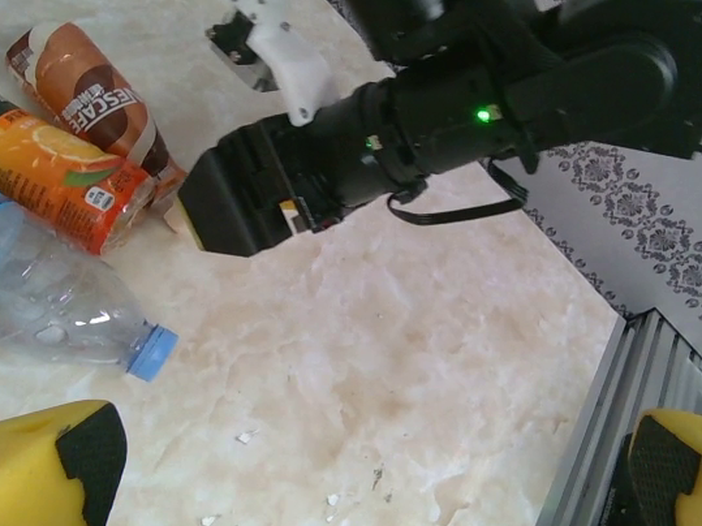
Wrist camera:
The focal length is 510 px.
I need the offset from my fingertips to the brown-label bottle at (89,90) along my own left/right, up/down and forward/back axes. Use centimetres. Tell me briefly.

19.3 cm to the left, 1.5 cm up and 27.9 cm forward from the fingertips.

